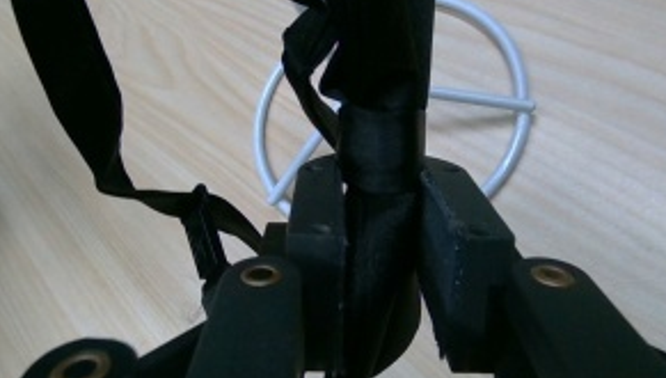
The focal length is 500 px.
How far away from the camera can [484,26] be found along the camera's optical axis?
23.9cm

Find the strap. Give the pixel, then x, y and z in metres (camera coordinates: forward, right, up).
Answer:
[369,30], at (0.081, 0.006, 0.026)

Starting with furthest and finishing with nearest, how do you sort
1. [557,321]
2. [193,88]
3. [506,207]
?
[193,88] > [506,207] > [557,321]

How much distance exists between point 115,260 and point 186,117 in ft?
0.289

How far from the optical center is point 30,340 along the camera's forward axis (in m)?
0.271

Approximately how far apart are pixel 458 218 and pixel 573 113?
6.33 inches

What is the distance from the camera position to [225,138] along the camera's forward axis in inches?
10.75

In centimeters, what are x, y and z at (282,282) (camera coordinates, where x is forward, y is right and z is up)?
(7.1, -0.7, -1.3)

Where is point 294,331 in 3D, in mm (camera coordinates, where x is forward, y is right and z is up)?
(61, -5, -17)

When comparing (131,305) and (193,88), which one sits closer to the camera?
(131,305)

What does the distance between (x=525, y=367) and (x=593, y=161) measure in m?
0.159

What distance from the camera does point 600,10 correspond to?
221 mm

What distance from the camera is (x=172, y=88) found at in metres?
0.303

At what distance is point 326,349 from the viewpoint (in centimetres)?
8.0

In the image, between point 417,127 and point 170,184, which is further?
point 170,184

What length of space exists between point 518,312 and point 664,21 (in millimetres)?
204

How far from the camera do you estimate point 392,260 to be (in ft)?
0.299

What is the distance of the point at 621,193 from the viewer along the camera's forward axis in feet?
0.633
